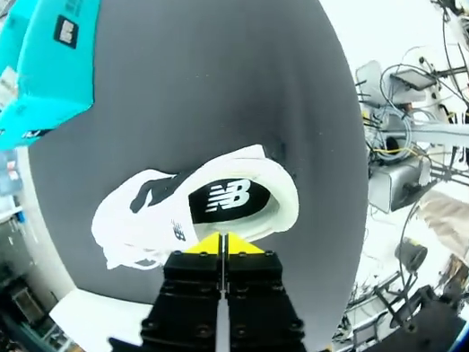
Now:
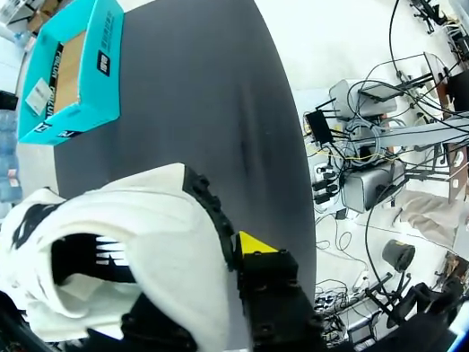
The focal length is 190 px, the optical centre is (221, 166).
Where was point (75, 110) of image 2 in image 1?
[20, 107]
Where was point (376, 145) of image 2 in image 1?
[406, 138]
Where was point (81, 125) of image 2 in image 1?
[41, 122]
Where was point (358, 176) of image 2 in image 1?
[386, 172]
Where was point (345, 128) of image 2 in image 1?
[373, 116]
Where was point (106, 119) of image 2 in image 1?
[74, 110]
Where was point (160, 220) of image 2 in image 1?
moved
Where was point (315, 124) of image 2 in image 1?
hidden
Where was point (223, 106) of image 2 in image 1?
[252, 83]
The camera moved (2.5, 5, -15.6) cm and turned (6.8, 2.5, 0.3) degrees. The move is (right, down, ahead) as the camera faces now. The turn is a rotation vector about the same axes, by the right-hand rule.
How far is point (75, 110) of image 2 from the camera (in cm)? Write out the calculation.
Same point in image 1: (20, 107)
Lens distortion: too large to triangulate
Depth: about 27.5 cm
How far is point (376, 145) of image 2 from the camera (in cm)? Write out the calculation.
Same point in image 1: (406, 138)
Lens distortion: too large to triangulate
Depth: about 79.3 cm
